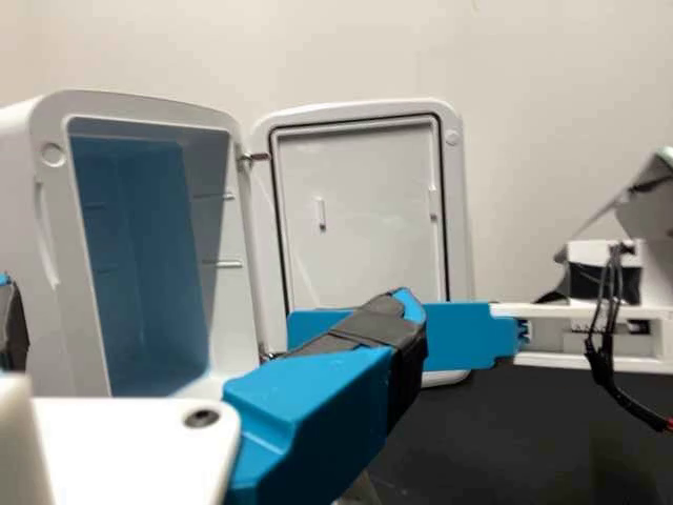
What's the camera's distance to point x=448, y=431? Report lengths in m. 0.512 m.
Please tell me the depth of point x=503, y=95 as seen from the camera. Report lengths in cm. 66.4 cm.
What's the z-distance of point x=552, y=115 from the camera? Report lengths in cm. 64.8 cm.
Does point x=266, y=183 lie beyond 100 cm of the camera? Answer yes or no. No.
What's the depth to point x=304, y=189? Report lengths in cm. 58.0 cm.
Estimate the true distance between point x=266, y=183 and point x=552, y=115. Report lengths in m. 0.400 m.
